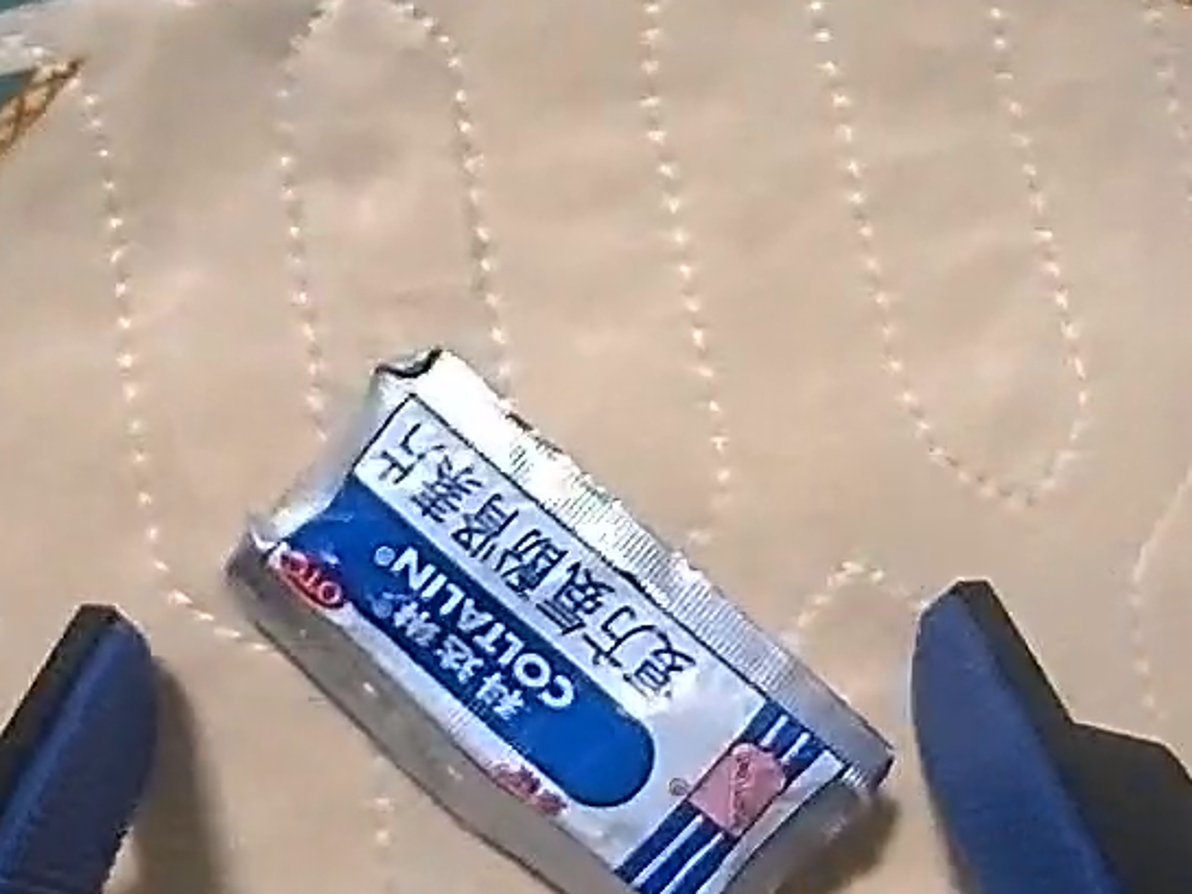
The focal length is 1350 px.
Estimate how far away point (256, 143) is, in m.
0.131
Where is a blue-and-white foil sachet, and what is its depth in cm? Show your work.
Location: (591, 707)
Opposite edges: (318, 463), (788, 880)
Size in pixels = √((788 − 318)² + (880 − 463)²) = 628 px
Actual size ≈ 5.5 cm
Depth = focal length × actual size ÷ size in pixels = 1350 × 5.5 ÷ 628 = 11.8 cm
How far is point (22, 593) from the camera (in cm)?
12.2
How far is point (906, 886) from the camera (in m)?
0.114
